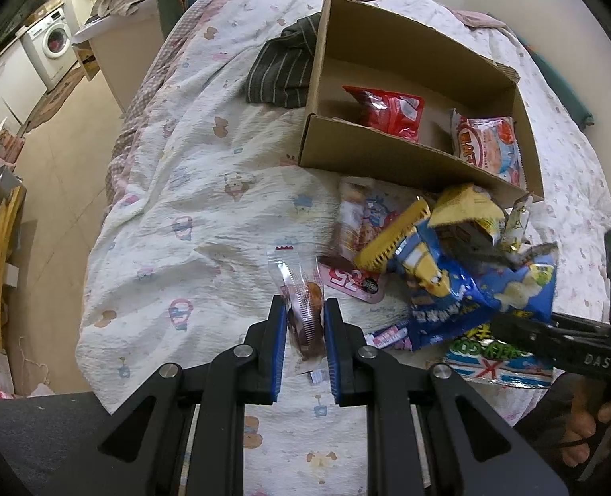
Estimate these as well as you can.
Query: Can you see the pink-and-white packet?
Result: yes
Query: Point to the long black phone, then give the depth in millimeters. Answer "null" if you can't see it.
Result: null
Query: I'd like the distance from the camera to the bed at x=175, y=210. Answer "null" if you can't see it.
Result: roughly 205 millimeters
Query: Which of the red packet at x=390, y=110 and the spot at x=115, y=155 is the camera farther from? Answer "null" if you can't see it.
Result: the spot at x=115, y=155
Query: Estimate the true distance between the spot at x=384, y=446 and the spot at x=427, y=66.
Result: roughly 373 millimeters
